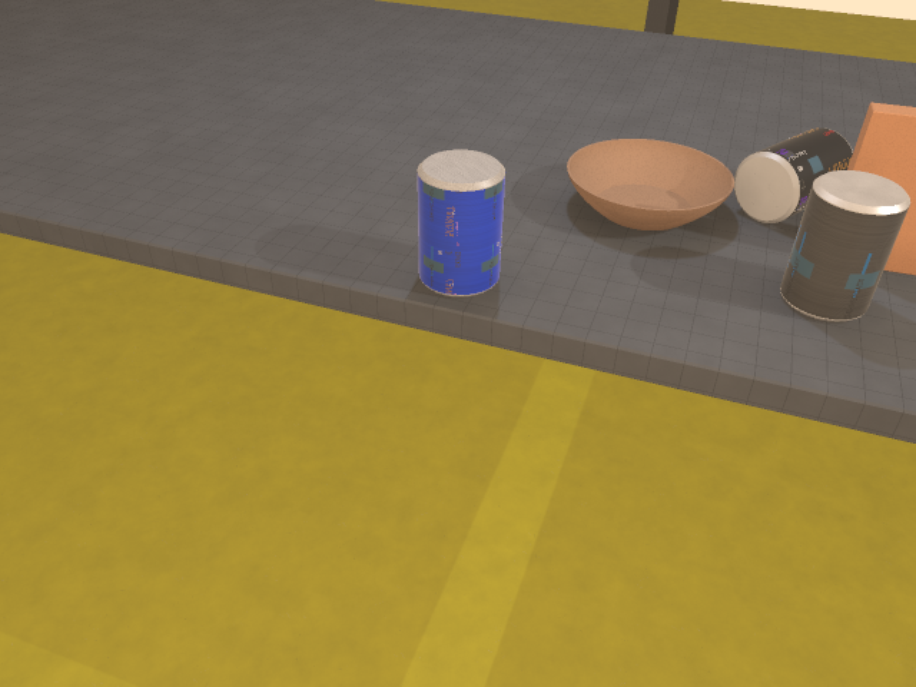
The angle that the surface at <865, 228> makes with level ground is 90°.
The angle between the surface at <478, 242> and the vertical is 0°.
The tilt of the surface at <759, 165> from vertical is 1°.
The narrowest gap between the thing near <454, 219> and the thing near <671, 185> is 12 cm.
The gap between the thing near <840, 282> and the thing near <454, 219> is 25 cm.
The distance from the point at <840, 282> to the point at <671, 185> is 26 cm.
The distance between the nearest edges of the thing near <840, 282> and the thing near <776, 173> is 8 cm.
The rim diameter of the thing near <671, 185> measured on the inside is 16 cm.
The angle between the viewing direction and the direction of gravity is 53°.
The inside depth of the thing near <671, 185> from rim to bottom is 4 cm.
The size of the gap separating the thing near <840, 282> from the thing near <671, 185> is 9 cm.
